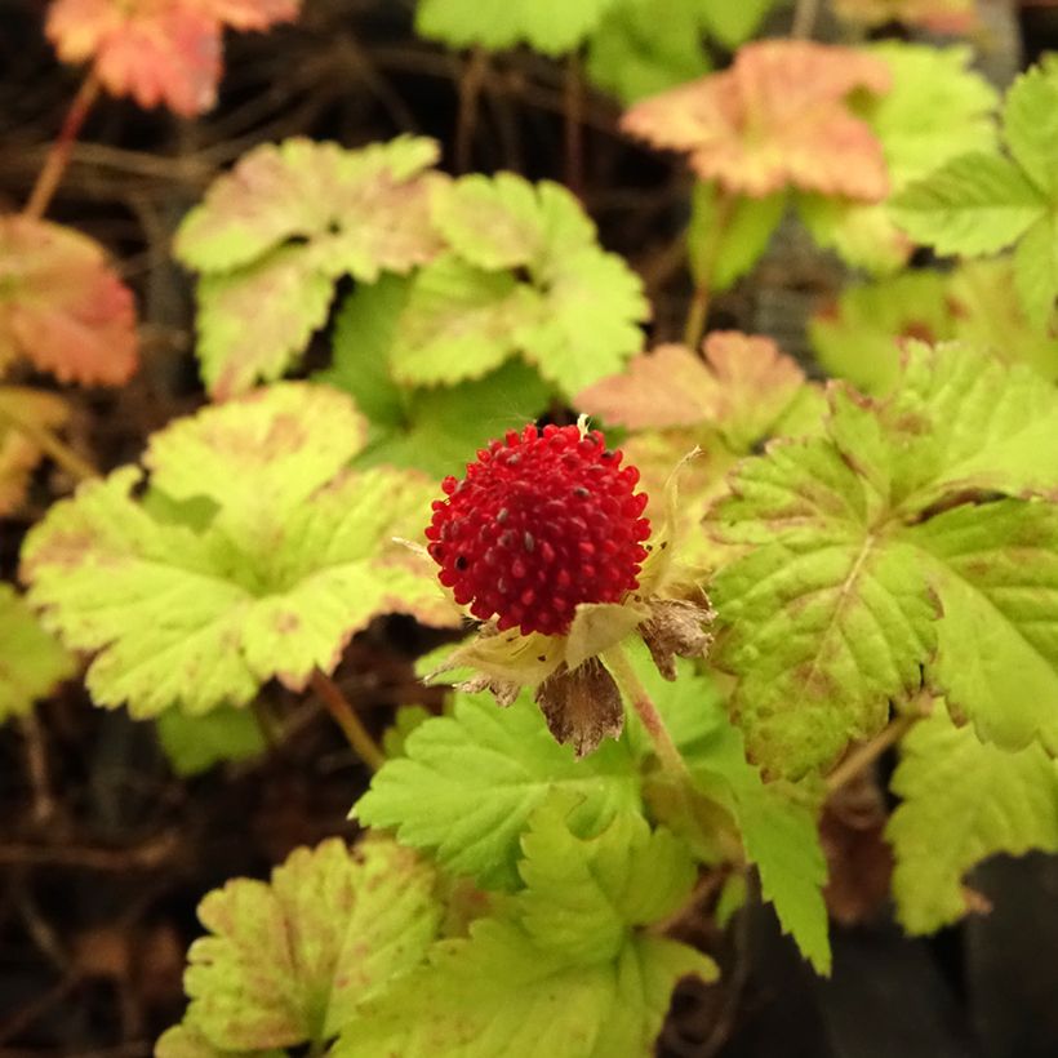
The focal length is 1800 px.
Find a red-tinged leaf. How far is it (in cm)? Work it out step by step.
Position in the image: (774, 120)
Endpoints: (625, 118), (867, 125)
Apparent size = √((867 − 625)² + (125 − 118)²) = 242 px
True size ≈ 2.0 cm
Distance from the camera = focal length × true size ÷ apparent size = 1800 × 2.0 ÷ 242 = 14.9 cm
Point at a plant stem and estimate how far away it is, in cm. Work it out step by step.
Position in the image: (62, 149)
Endpoints: (30, 218), (94, 71)
Apparent size = √((94 − 30)² + (218 − 71)²) = 160 px
True size ≈ 1.4 cm
Distance from the camera = focal length × true size ÷ apparent size = 1800 × 1.4 ÷ 160 = 15.8 cm
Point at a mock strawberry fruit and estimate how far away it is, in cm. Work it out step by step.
Position in the image: (539, 529)
Endpoints: (439, 576), (638, 480)
Apparent size = √((638 − 439)² + (576 − 480)²) = 221 px
True size ≈ 1.2 cm
Distance from the camera = focal length × true size ÷ apparent size = 1800 × 1.2 ÷ 221 = 9.8 cm
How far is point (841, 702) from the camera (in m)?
0.104
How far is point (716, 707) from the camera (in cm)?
11.5
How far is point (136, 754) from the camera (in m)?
0.155
